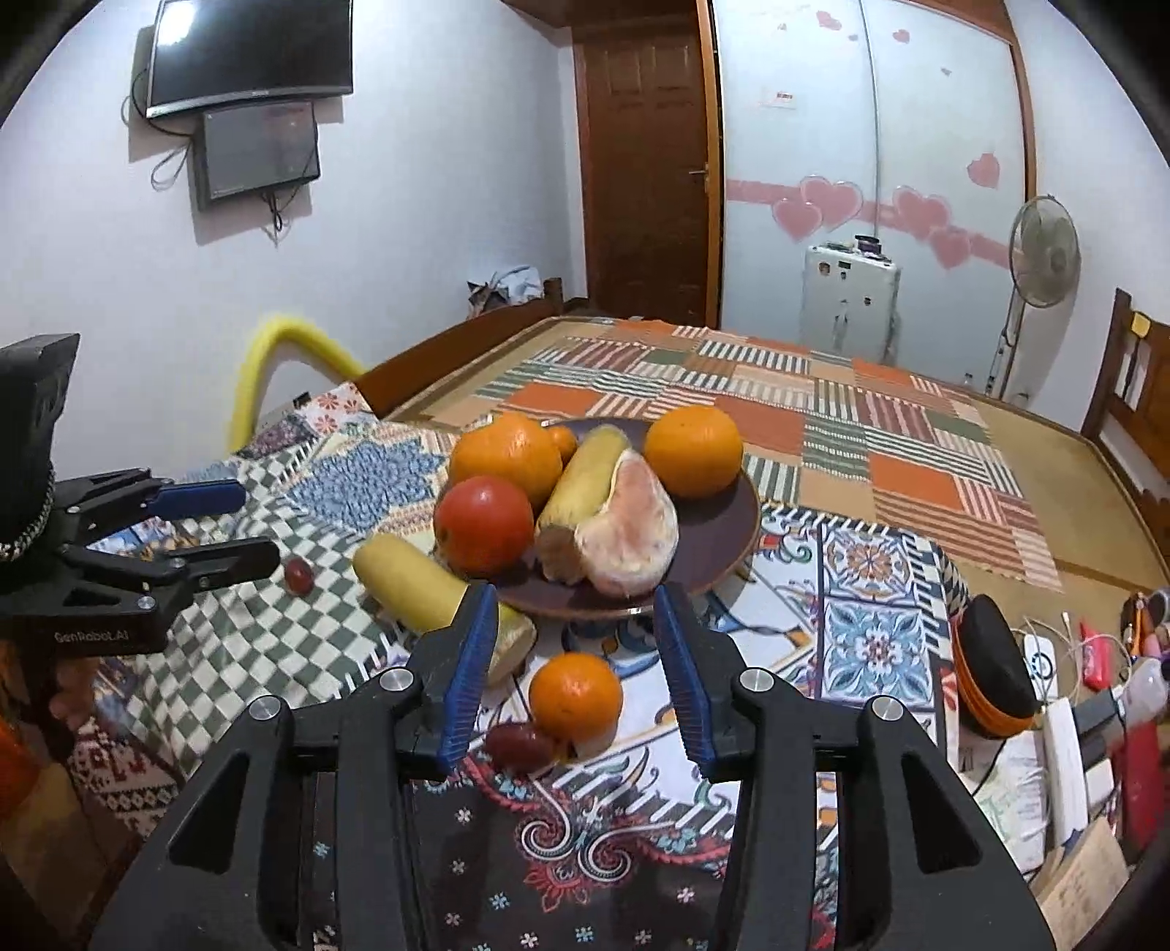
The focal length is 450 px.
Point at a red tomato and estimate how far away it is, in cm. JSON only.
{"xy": [485, 525], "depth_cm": 20.3}
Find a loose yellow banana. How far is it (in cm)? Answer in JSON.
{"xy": [417, 586], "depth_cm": 20.1}
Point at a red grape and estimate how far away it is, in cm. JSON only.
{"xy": [521, 747], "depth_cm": 15.0}
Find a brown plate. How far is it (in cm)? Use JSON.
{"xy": [721, 546], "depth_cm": 23.5}
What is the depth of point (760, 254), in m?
1.710
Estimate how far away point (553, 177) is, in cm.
225.7
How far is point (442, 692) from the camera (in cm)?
7.5
